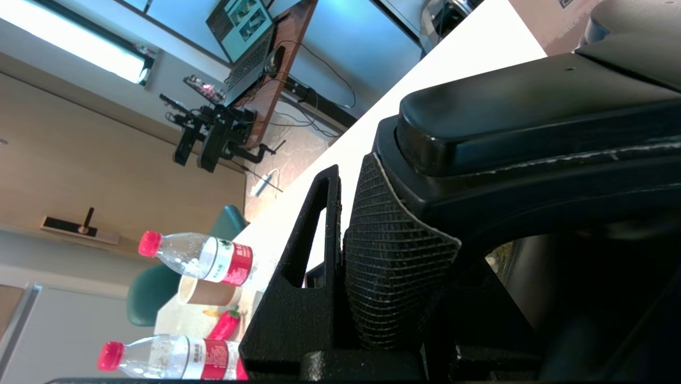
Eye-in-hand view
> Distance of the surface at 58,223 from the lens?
roughly 1.90 m
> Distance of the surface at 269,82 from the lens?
roughly 1.12 m
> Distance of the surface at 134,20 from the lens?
roughly 1.45 m
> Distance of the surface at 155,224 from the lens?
roughly 2.27 m
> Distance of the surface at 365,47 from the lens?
roughly 1.73 m
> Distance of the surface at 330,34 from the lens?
roughly 1.66 m
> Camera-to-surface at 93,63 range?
roughly 2.88 m
